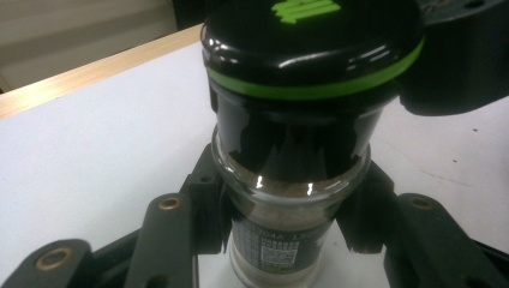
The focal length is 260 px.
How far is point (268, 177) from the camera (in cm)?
5.5
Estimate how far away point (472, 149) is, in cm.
18.1
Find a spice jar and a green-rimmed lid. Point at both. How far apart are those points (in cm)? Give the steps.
Spice jar: at (306, 58), depth ≈ 3.8 cm
Green-rimmed lid: at (292, 49), depth ≈ 4.0 cm
Difference in the image plane ≈ 0.3 cm
Depth difference = 4.0 - 3.8 = 0.2 cm
Distance = √(difference in the image plane² + depth difference²) = √(0.3² + 0.2²) = 0.4 cm
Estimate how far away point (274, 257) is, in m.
0.07
